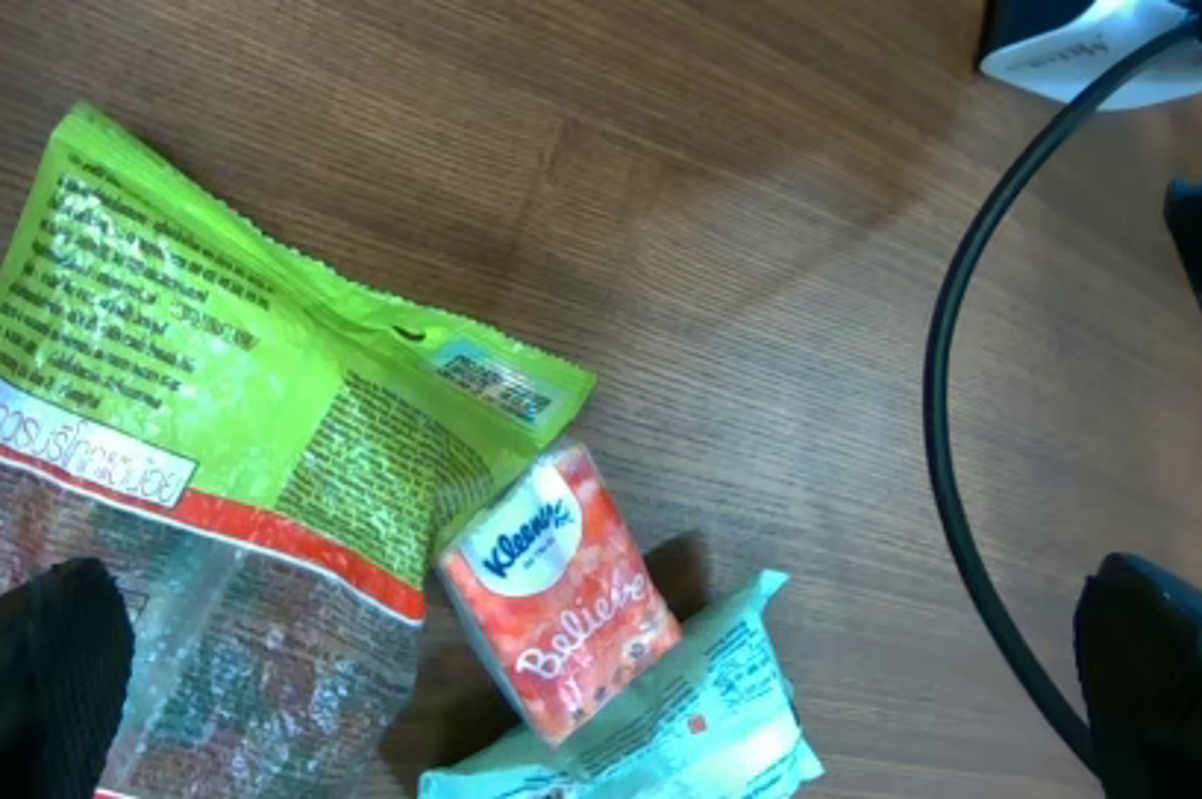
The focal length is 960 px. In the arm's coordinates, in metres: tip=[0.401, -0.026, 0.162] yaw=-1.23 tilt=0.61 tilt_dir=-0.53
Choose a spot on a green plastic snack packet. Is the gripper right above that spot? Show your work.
Green plastic snack packet: pixel (224, 421)
Going straight down, the gripper lands at: (321, 377)
Offset right in the image: about -0.020 m
Offset up in the image: about -0.009 m
Image right, in the arm's axes = (cos(yaw), sin(yaw)) = (cos(-1.23), sin(-1.23)) = (0.334, -0.942)
Image up, in the arm's axes = (-sin(yaw), cos(yaw)) = (0.942, 0.334)
Move = offset right * image right + offset up * image up = -0.020 * (0.334, -0.942) + (-0.009) * (0.942, 0.334) = (-0.015, 0.016) m
New position = tip + move = (0.401, -0.026) + (-0.015, 0.016) = (0.386, -0.010) m
Distance to move = sqrt((-0.015)^2 + 0.016^2) = 0.022 m
Lined up (within 0.02 m)? 0.022 >= 0.02, so no
